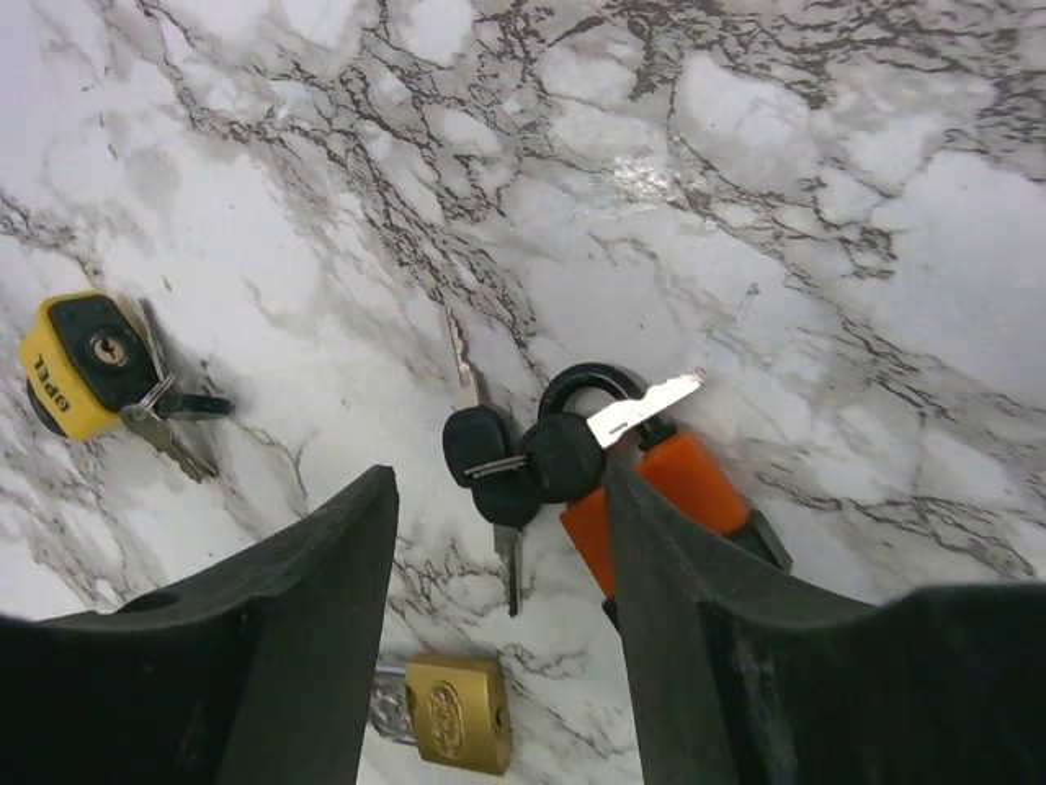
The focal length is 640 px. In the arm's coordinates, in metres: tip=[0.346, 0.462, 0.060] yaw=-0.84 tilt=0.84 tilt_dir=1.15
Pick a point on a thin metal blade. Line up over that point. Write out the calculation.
Thin metal blade: at (623, 416)
Spot straight below the gripper: (542, 459)
Error right in the picture ≈ 0.021 m
Error up in the picture ≈ 0.012 m
Picture right, in the arm's axes = (cos(yaw), sin(yaw)) = (cos(-0.84), sin(-0.84)) = (0.667, -0.745)
Picture up, in the arm's axes = (-sin(yaw), cos(yaw)) = (0.745, 0.667)
Move = error right · picture right + error up · picture up = 0.021 · (0.667, -0.745) + 0.012 · (0.745, 0.667) = (0.023, -0.008) m
New position = tip + move = (0.346, 0.462) + (0.023, -0.008) = (0.369, 0.454) m
Distance to move = √(0.023² + (-0.008)²) = 0.024 m
Lined up before moving (within 0.02 m)? 0.024 ≥ 0.02, so no
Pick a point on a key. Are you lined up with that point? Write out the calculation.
Key: at (143, 424)
Spot straight below the gripper: (542, 459)
Error right in the picture ≈ -0.150 m
Error up in the picture ≈ 0.002 m
Picture right, in the arm's axes = (cos(yaw), sin(yaw)) = (cos(-0.84), sin(-0.84)) = (0.667, -0.745)
Picture up, in the arm's axes = (-sin(yaw), cos(yaw)) = (0.745, 0.667)
Move = error right · picture right + error up · picture up = -0.150 · (0.667, -0.745) + 0.002 · (0.745, 0.667) = (-0.099, 0.113) m
New position = tip + move = (0.346, 0.462) + (-0.099, 0.113) = (0.247, 0.575) m
Distance to move = √((-0.099)² + 0.113²) = 0.150 m
Lined up (within 0.02 m)? 0.150 ≥ 0.02, so no
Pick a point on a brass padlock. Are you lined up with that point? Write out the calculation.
Brass padlock: at (442, 704)
Spot straight below the gripper: (542, 459)
Error right in the picture ≈ -0.039 m
Error up in the picture ≈ -0.085 m
Picture right, in the arm's axes = (cos(yaw), sin(yaw)) = (cos(-0.84), sin(-0.84)) = (0.667, -0.745)
Picture up, in the arm's axes = (-sin(yaw), cos(yaw)) = (0.745, 0.667)
Move = error right · picture right + error up · picture up = -0.039 · (0.667, -0.745) + (-0.085) · (0.745, 0.667) = (-0.089, -0.028) m
New position = tip + move = (0.346, 0.462) + (-0.089, -0.028) = (0.257, 0.434) m
Distance to move = √((-0.089)² + (-0.028)²) = 0.093 m
Lined up (within 0.02 m)? 0.093 ≥ 0.02, so no
